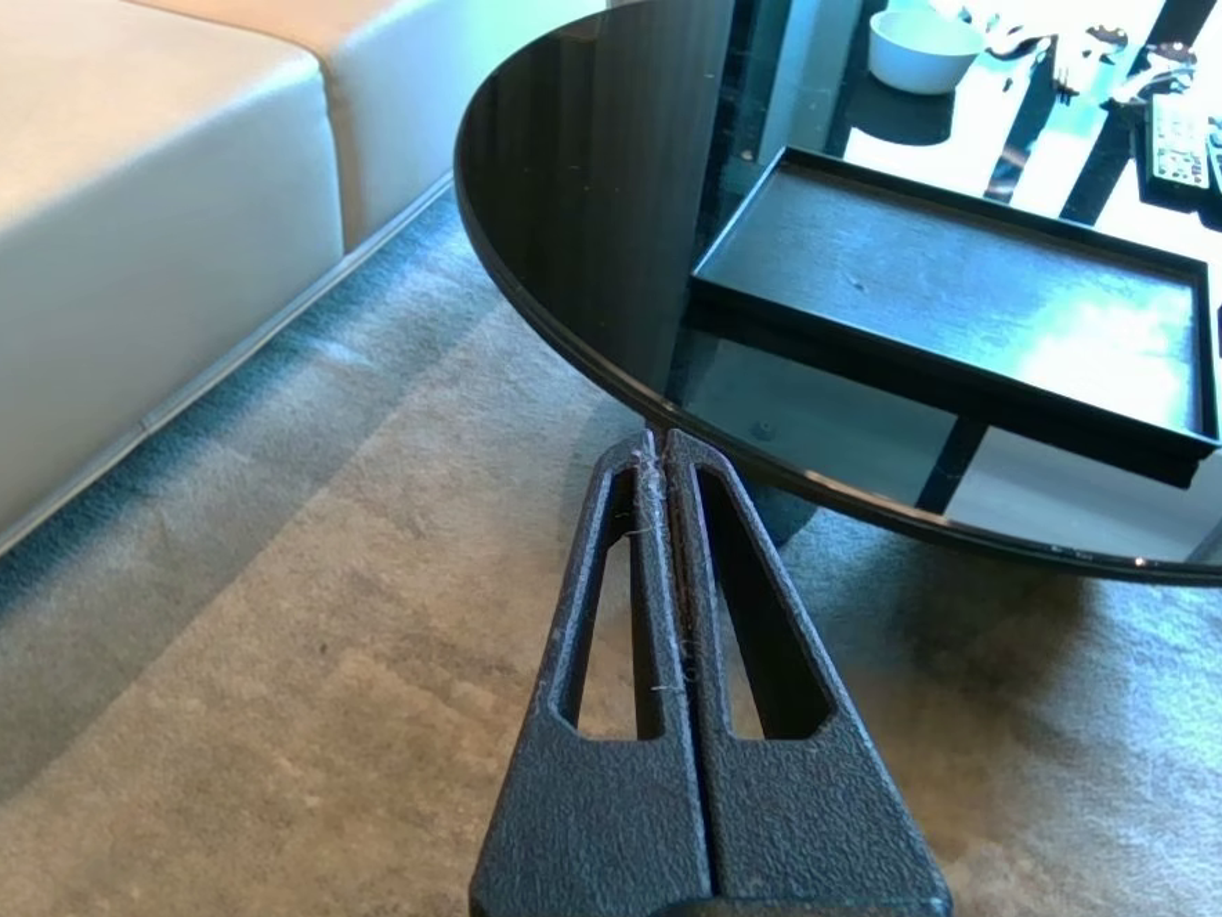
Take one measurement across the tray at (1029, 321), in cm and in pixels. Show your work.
Actual size ≈ 36.0 cm
Endpoints: (728, 222), (1214, 382)
Size in pixels = √((1214 - 728)² + (382 - 222)²) = 512 px
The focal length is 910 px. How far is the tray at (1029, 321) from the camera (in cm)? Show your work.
Depth = focal length × actual size / size in pixels = 910 × 36.0 / 512 = 64.0 cm
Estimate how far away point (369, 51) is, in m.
1.070
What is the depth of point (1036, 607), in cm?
103.6
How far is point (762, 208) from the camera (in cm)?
73.6
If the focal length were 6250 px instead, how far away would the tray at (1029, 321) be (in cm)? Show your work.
Depth = focal length × actual size / size in pixels = 6250 × 36.0 / 512 = 439.5 cm
